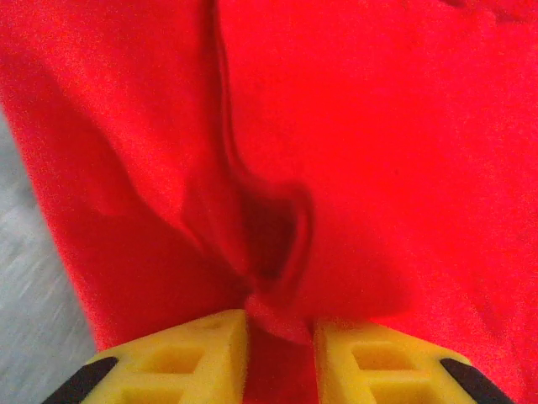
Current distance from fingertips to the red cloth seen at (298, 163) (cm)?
4.7
